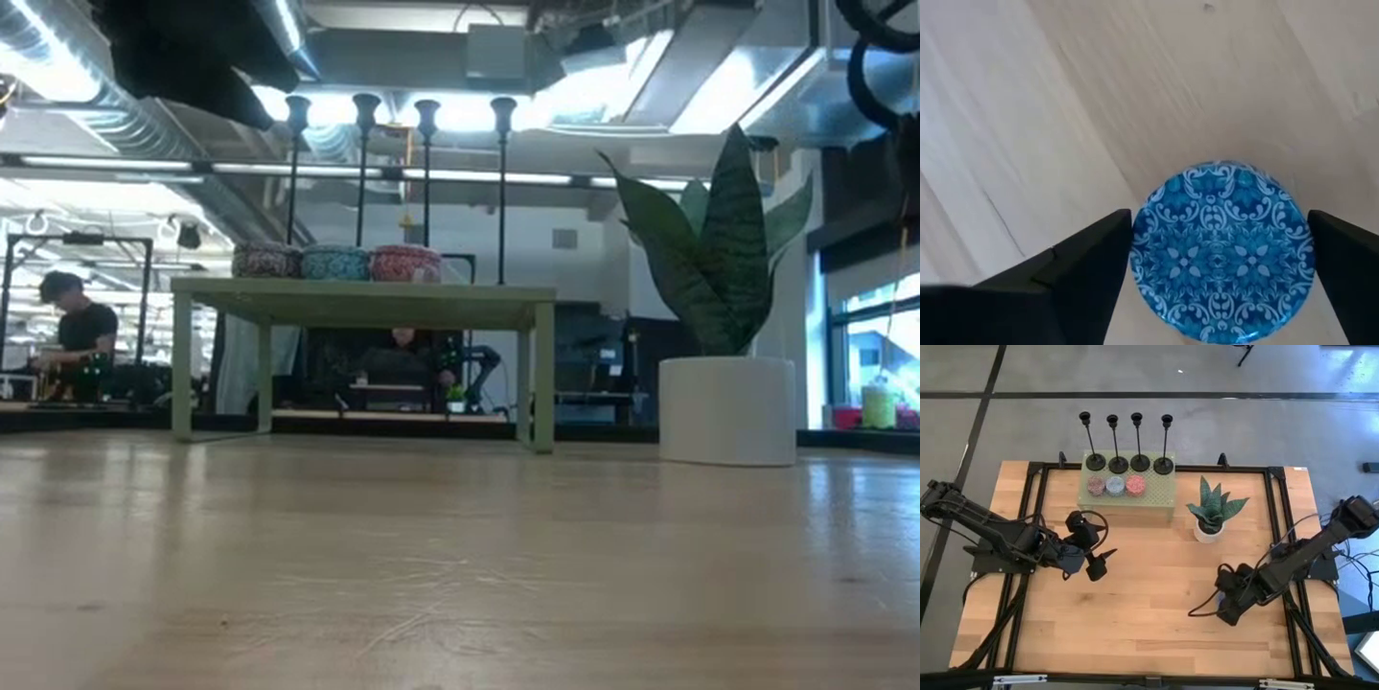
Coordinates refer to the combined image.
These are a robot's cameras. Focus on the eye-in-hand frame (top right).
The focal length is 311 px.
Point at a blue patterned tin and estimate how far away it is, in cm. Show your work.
Position in the image: (1218, 251)
Opposite edges: (1142, 294), (1302, 215)
Size in the image = √((1302 - 1142)² + (294 - 215)²) = 178 px
Physical size ≈ 5.8 cm
Distance from the camera = focal length · physical size / size in the image = 311 · 5.8 / 178 = 10.1 cm
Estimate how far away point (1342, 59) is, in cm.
12.0
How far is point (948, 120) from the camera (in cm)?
14.8
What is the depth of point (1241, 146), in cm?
12.9
